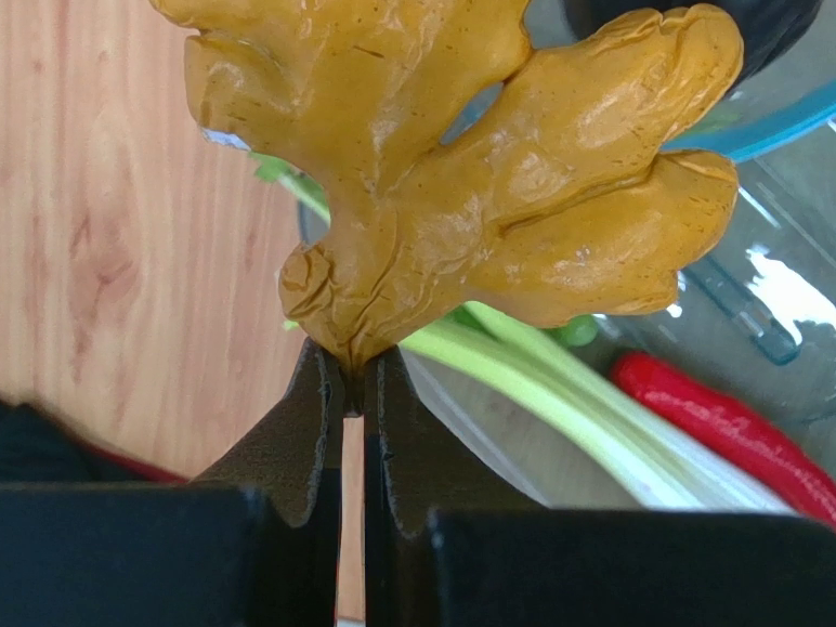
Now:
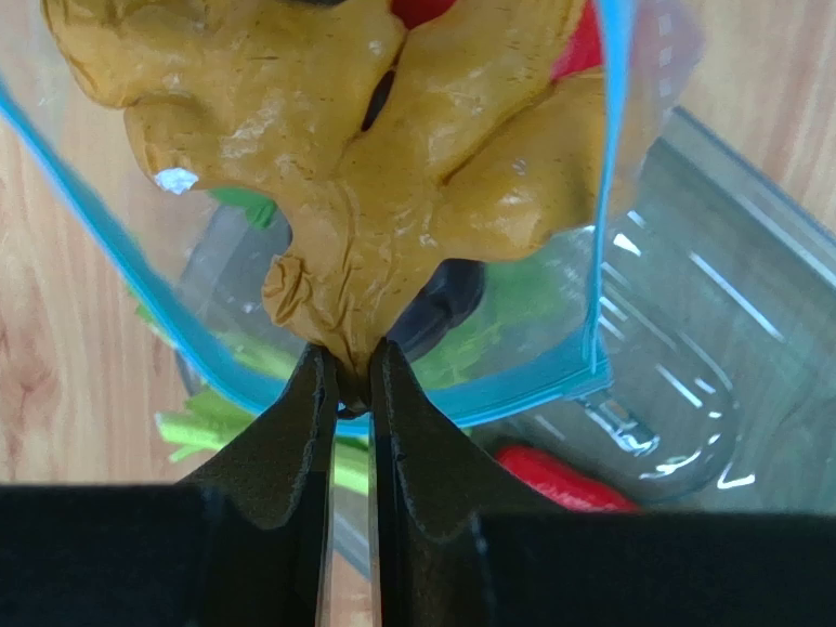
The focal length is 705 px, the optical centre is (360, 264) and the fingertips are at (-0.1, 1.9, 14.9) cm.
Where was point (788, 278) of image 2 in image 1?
out of view
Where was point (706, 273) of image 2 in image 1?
out of view
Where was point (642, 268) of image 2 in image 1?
[800, 162]
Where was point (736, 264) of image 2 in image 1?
out of view
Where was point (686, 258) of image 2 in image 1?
out of view
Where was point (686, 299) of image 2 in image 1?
out of view
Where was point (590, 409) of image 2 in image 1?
[725, 318]
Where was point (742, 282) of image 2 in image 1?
out of view
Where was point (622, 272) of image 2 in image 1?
[776, 168]
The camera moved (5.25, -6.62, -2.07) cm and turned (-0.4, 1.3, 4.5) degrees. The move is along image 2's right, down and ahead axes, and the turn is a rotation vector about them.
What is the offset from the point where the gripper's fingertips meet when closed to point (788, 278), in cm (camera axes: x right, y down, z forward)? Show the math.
In image 1: out of view, so can't triangulate
Depth by eye: about 32.4 cm
Right of the camera: about 19.9 cm
Down from the camera: about 0.7 cm
From the fingertips = (right, down, depth) - fingertips = (19.9, 0.7, 32.4) - (-0.1, 1.9, 14.9) = (20.0, -1.2, 17.5) cm
Between the fingers? no
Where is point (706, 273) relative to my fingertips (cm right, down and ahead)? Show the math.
In image 1: out of view, so can't triangulate
Depth by eye: about 33.5 cm
Right of the camera: about 16.6 cm
Down from the camera: about 0.4 cm
From the fingertips = (right, down, depth) - fingertips = (16.6, 0.4, 33.5) - (-0.1, 1.9, 14.9) = (16.7, -1.5, 18.6) cm
Between the fingers? no
